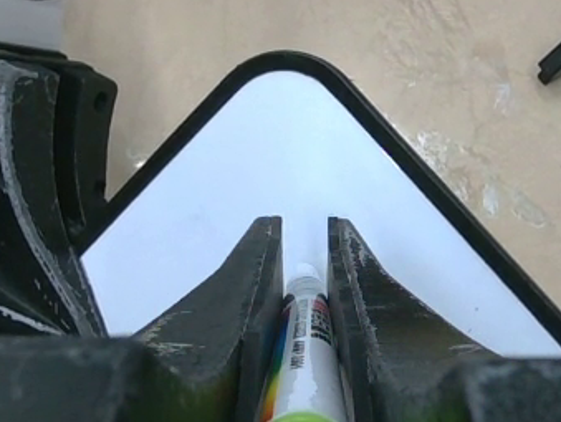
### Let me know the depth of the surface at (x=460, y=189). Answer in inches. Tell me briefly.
The surface at (x=460, y=189) has a depth from the camera of 15.2 inches.

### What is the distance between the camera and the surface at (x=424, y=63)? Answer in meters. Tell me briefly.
The estimated depth of the surface at (x=424, y=63) from the camera is 0.418 meters.

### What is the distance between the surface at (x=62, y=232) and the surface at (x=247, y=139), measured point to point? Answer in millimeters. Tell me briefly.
The distance of the surface at (x=62, y=232) from the surface at (x=247, y=139) is about 71 millimeters.

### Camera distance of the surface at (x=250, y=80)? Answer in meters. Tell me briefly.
Looking through the camera, the surface at (x=250, y=80) is about 0.196 meters away.

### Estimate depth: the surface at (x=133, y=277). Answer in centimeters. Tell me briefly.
The z-distance from the camera to the surface at (x=133, y=277) is 21.6 centimeters.

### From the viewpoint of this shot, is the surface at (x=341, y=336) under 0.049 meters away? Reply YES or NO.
NO

